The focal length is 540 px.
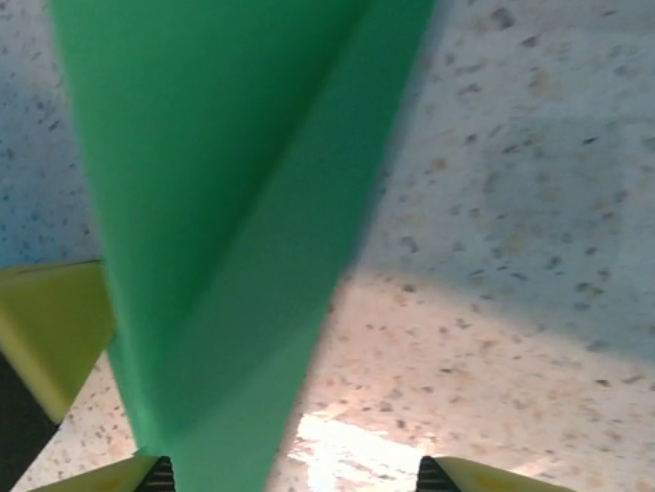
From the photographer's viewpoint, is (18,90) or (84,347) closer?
(84,347)

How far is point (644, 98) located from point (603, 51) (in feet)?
0.041

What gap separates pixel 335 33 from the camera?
0.388 ft

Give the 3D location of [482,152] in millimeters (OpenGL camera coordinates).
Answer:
(34, 20, -124)

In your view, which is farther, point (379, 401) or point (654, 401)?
point (379, 401)

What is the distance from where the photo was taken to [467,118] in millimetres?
124

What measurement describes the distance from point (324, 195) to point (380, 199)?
0.57 inches

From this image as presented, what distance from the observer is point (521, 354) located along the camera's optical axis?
0.412 feet

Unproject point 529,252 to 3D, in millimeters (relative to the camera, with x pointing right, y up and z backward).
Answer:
(44, -2, -123)

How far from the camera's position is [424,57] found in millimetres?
126

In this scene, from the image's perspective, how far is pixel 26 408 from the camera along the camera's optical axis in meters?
0.113

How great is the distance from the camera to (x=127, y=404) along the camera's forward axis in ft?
0.545

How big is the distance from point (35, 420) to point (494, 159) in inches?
4.62

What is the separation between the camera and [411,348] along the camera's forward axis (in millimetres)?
134

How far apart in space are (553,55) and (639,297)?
5.3 centimetres

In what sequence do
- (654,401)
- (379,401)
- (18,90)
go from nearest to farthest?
(654,401)
(379,401)
(18,90)

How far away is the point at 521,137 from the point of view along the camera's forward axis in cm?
12.1

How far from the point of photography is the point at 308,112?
0.394 feet

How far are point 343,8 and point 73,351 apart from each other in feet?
0.322

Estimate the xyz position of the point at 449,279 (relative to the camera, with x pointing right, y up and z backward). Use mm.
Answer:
(29, -8, -129)

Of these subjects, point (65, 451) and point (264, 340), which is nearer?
point (264, 340)

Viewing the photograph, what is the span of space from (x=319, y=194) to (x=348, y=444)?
6.8 cm

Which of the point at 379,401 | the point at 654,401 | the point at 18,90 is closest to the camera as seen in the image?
the point at 654,401
